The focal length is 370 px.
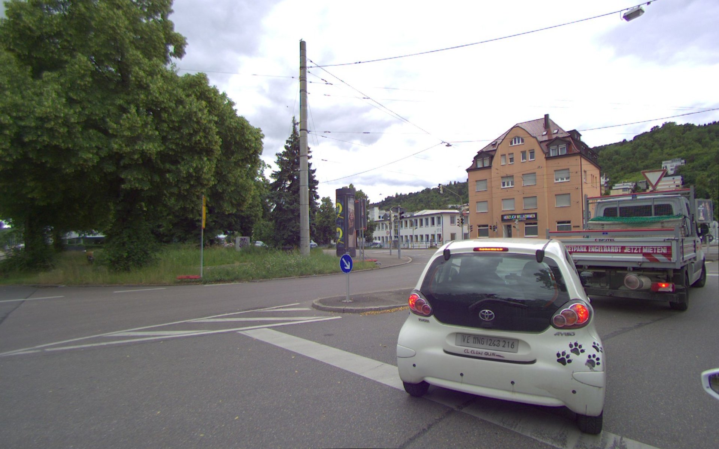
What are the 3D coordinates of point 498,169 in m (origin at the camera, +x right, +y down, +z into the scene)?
(20.00, -8.10, 54.12)

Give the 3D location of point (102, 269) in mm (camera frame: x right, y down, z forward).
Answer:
(-11017, 1745, 15653)

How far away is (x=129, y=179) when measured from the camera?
1433 cm

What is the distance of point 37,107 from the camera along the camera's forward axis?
12.3m

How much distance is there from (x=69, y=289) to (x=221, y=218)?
23.6 meters

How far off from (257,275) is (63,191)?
14.6 m

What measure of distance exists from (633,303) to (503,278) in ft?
18.1

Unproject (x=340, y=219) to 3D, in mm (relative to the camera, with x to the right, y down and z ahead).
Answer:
(-1597, -531, 26620)

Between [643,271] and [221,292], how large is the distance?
9943mm

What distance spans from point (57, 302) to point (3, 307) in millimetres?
940

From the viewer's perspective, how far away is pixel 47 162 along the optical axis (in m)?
14.2

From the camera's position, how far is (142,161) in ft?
51.3

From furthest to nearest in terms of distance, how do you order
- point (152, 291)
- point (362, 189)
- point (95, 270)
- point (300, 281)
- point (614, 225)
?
point (362, 189), point (95, 270), point (300, 281), point (152, 291), point (614, 225)

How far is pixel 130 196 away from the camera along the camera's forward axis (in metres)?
18.5

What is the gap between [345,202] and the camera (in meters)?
26.5

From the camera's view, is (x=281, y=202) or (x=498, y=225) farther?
(x=498, y=225)

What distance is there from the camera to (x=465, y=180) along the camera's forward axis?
57.4m

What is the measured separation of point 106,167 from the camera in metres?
14.6

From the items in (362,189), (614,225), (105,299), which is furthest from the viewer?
(362,189)

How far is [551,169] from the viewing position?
4984 centimetres

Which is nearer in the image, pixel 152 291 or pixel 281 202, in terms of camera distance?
pixel 152 291

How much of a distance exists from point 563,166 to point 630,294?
158 feet
